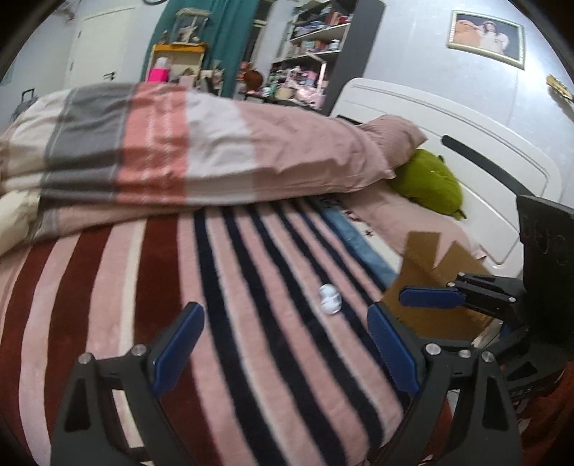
Between the striped blanket near (x=251, y=287) and the point at (x=329, y=67), what's closest to the camera? Reply in plain English. Answer: That would be the striped blanket near (x=251, y=287).
Tell me the distance from the viewpoint to the green plush near (x=431, y=183). (Unit: millimeters) Reply in plain English. Answer: About 657 mm from the camera.
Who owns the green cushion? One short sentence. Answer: I can't tell who owns it from the photo.
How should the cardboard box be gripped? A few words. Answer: Gently, without crushing its sides
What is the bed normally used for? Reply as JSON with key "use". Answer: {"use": "sleeping"}
Does the camera see the point at (x=163, y=187) at a greater distance than the point at (x=257, y=92)? True or false? Answer: false
